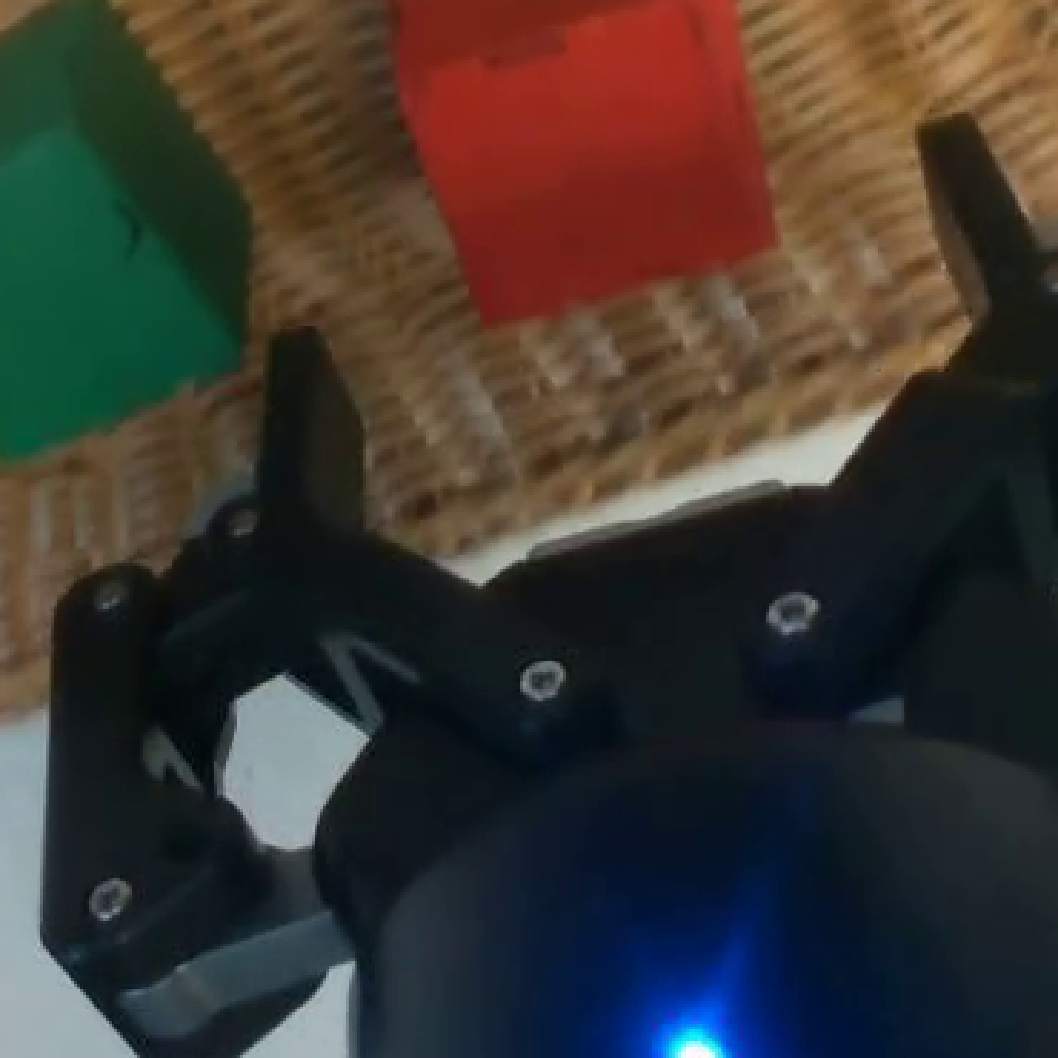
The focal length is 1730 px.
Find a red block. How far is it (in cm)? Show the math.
Location: (579, 84)
Endpoints: (412, 131), (738, 42)
Size in the image = √((738 − 412)² + (131 − 42)²) = 338 px
Physical size ≈ 4.9 cm
Depth = focal length × physical size ÷ size in the image = 1730 × 4.9 ÷ 338 = 25.1 cm
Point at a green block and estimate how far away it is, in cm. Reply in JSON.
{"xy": [38, 224], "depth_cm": 26.5}
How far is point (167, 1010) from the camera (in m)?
0.152
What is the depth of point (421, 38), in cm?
26.3
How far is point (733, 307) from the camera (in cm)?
31.2
